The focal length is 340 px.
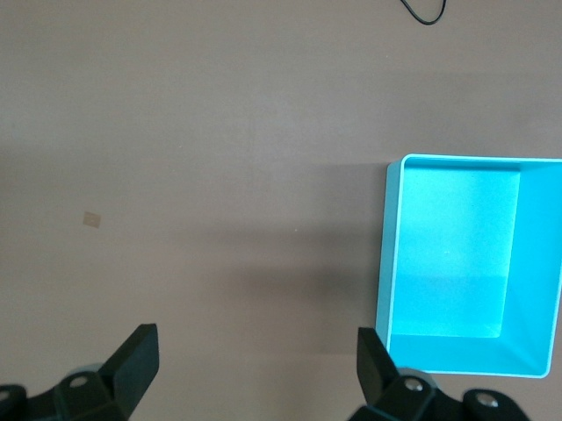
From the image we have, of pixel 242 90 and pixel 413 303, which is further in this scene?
pixel 413 303

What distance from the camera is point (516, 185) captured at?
22.06 inches

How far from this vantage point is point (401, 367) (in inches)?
19.85

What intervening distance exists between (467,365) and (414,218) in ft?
0.781

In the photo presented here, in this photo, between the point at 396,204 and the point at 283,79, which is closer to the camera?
the point at 396,204

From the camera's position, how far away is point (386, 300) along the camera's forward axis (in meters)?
0.517

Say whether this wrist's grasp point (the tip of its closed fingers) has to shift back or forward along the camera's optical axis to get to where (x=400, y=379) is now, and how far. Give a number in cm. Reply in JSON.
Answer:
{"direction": "back", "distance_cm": 5.5}

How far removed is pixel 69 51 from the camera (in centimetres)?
55.1

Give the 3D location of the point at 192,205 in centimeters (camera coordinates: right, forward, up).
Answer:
(-15.4, 57.7, 1.1)

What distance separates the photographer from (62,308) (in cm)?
60.5

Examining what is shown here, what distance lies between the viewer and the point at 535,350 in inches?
20.14

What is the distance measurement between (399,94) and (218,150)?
31.1cm

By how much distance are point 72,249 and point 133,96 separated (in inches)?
11.27

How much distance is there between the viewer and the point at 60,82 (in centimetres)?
55.7

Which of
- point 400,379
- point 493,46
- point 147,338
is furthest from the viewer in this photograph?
point 493,46

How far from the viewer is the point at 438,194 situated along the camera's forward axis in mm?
565

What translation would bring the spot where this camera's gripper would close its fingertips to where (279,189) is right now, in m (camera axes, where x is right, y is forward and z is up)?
(0.005, 0.407, 0.098)

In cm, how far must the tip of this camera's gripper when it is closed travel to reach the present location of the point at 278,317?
45.3

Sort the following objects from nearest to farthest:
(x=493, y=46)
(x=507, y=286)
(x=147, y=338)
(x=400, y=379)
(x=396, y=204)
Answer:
(x=400, y=379) < (x=147, y=338) < (x=396, y=204) < (x=493, y=46) < (x=507, y=286)

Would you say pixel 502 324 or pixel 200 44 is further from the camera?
pixel 502 324

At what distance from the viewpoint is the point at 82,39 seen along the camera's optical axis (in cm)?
54.9

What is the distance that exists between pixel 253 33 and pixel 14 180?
1.562ft

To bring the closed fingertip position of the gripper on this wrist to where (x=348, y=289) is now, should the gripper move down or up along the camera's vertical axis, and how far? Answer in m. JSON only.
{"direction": "down", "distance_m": 0.076}

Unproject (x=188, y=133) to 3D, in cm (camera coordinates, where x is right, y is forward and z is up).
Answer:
(-15.8, 56.3, 13.0)

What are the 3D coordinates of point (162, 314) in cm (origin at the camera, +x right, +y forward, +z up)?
(-21.6, 60.2, -18.3)

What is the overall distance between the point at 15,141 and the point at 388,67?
2.082ft

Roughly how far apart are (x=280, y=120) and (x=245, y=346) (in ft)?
1.311
